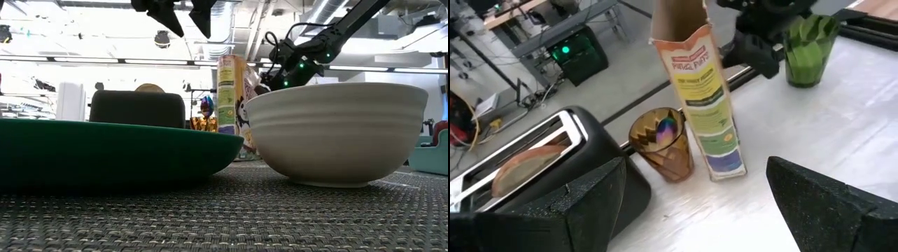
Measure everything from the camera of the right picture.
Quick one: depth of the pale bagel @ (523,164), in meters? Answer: Looks like 0.250 meters.
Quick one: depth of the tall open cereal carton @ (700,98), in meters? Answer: Looks like 0.253 meters.
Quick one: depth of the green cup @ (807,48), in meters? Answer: Looks like 0.392 meters.
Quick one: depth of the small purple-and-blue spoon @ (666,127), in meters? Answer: Looks like 0.339 meters.
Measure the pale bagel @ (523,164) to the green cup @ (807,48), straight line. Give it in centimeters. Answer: Around 46.0 centimeters, point to point.
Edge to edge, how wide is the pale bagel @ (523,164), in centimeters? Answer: About 2.8 centimeters across.
